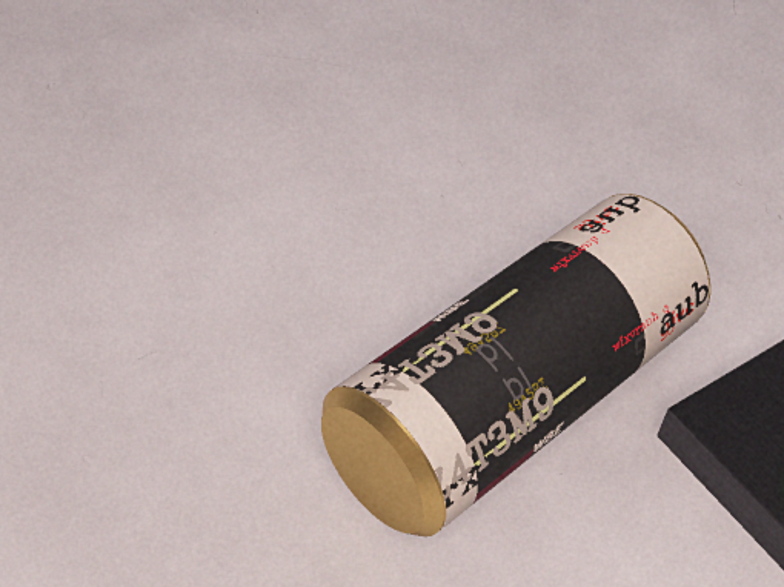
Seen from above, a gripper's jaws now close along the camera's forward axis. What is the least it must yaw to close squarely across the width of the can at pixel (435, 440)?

43 degrees.

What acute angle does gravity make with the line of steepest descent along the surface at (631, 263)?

73 degrees.

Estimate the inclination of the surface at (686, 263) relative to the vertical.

49 degrees.

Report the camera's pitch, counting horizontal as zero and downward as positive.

49 degrees.

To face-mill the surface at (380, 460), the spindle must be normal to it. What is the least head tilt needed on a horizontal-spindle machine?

0 degrees.

